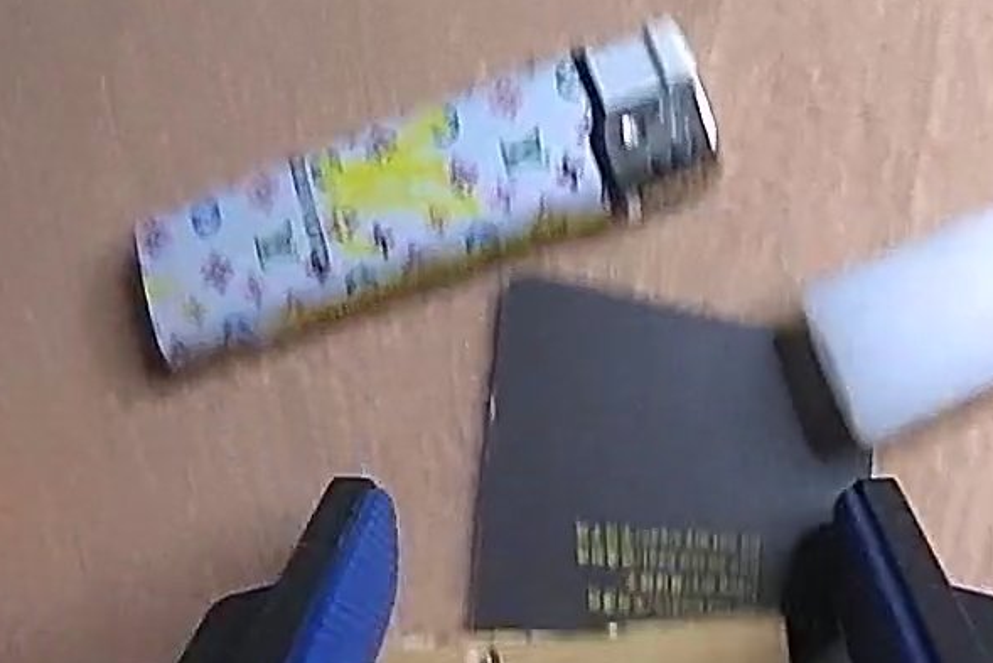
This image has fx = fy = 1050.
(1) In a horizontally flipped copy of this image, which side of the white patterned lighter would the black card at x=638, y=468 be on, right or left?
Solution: left
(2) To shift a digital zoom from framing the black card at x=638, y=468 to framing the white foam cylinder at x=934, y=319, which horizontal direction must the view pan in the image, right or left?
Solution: right
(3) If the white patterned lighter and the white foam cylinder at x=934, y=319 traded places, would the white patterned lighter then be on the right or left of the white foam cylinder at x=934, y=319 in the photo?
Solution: right
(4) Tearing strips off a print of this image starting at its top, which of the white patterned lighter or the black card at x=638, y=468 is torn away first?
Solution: the white patterned lighter
